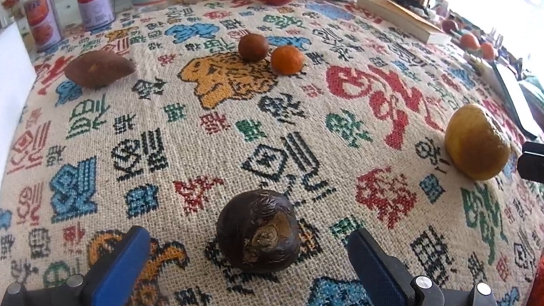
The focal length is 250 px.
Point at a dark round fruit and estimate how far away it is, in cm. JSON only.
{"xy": [258, 229], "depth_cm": 10.3}
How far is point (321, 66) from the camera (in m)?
0.241
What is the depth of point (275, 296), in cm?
10.6
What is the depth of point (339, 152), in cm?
16.4
